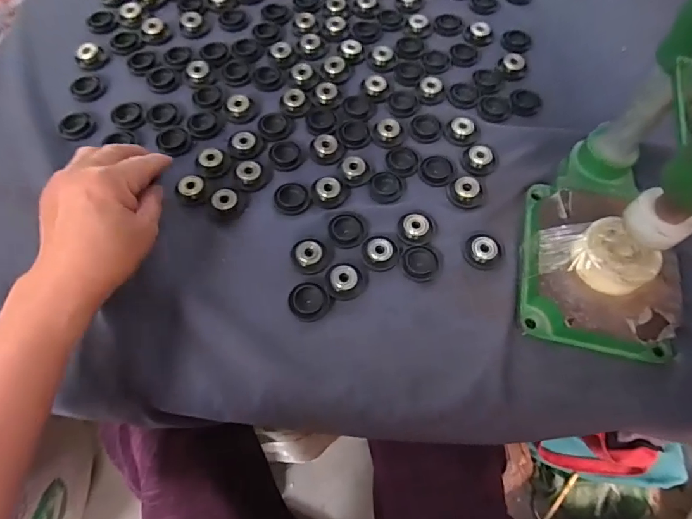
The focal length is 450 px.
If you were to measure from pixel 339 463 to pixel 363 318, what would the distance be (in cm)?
47.9

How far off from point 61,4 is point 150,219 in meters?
0.36

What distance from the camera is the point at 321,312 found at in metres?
0.36

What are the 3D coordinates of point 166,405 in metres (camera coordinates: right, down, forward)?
(-0.133, 0.109, 0.332)

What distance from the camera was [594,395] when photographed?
33.9 centimetres

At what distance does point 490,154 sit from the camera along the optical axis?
422 mm

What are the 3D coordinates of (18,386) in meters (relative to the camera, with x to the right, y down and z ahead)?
(-0.188, 0.073, 0.256)

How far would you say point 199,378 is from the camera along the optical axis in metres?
0.34

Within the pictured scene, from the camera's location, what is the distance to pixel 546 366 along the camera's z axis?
1.130ft

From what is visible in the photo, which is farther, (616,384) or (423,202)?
(423,202)

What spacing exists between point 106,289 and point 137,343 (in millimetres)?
67

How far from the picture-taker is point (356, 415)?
1.094 ft

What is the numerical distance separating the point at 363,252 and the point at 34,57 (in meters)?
0.41

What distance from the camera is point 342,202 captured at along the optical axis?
41.3 cm

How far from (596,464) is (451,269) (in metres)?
0.48

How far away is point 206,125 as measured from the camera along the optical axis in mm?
441

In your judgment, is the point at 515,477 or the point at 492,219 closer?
the point at 492,219

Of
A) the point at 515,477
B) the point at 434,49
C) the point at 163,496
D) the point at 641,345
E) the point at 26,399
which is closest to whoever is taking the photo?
the point at 26,399

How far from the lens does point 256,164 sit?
414 mm

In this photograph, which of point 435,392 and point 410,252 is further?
point 410,252

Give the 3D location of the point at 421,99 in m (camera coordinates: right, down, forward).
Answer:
(0.079, -0.167, 0.464)

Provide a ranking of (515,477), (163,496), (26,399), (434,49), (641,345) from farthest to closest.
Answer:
1. (515,477)
2. (434,49)
3. (163,496)
4. (641,345)
5. (26,399)

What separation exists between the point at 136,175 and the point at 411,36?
0.35 m
